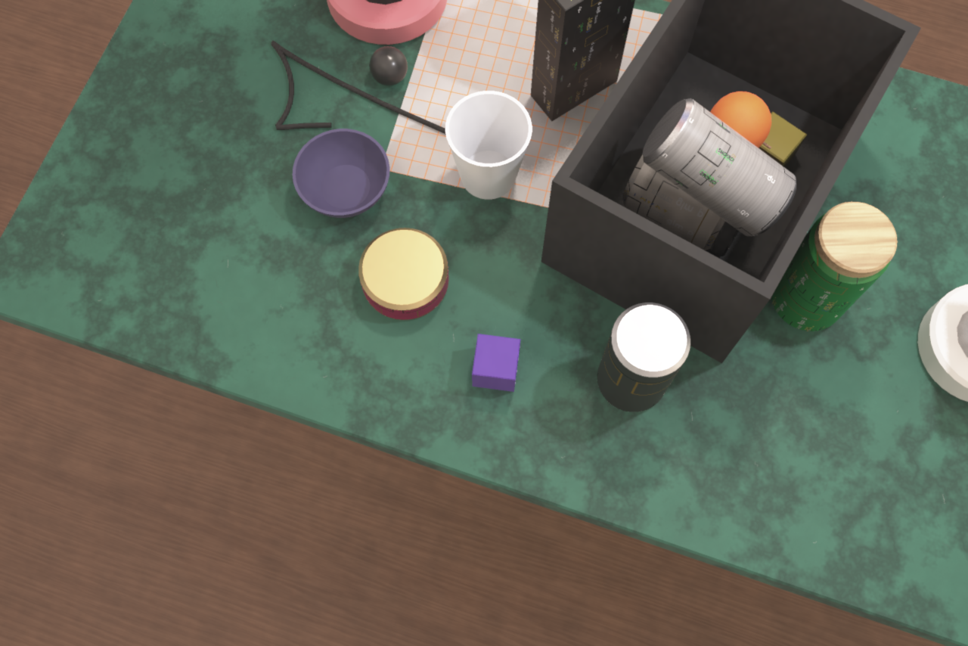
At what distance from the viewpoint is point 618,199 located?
1.01m

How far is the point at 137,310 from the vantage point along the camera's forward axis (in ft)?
3.20

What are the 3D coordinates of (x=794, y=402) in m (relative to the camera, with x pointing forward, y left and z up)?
(0.943, -0.292, -0.075)

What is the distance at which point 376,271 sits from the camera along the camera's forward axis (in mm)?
950

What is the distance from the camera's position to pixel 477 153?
40.43 inches

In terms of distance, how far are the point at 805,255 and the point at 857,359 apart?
150 millimetres

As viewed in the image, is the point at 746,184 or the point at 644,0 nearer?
the point at 746,184

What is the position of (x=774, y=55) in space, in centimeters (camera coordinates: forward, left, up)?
(99.9, -28.9, 26.6)

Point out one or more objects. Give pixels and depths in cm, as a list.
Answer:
- can (719,168): 83.8 cm

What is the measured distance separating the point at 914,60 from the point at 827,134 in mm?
1086

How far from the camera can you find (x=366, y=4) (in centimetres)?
105.2

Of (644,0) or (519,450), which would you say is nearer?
(519,450)

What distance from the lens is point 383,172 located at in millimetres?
1001

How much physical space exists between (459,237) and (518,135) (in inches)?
4.53

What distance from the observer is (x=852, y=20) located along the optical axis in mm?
904

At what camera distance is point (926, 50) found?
77.31 inches

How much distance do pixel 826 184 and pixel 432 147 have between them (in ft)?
1.31

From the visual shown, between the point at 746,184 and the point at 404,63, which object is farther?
the point at 404,63
